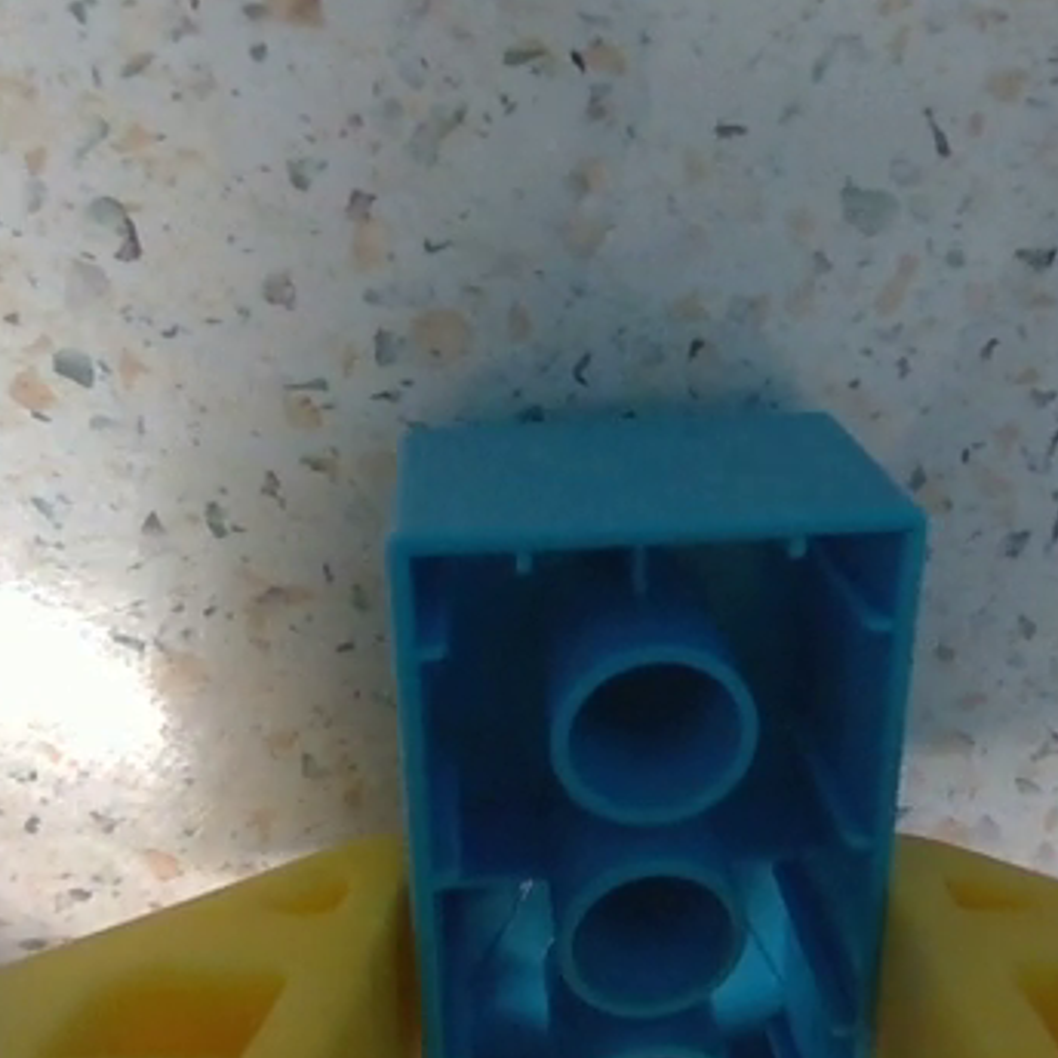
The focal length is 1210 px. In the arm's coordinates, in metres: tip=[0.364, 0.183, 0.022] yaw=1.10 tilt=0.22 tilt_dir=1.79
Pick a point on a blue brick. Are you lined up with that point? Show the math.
Blue brick: at (656, 610)
Where the gripper would land: (640, 893)
Offset right in the image ≈ 0.000 m
Offset up in the image ≈ 0.028 m
Image right, in the arm's axes = (cos(yaw), sin(yaw)) = (cos(1.10), sin(1.10)) = (0.454, 0.891)
Image up, in the arm's axes = (-sin(yaw), cos(yaw)) = (-0.891, 0.454)
Move = offset right · image right + offset up · image up = 0.000 · (0.454, 0.891) + 0.028 · (-0.891, 0.454) = (-0.025, 0.013) m
New position = tip + move = (0.364, 0.183) + (-0.025, 0.013) = (0.339, 0.196) m
Length of the move = √((-0.025)² + 0.013²) = 0.028 m
Lined up (within 0.02 m)? 0.028 ≥ 0.02, so no
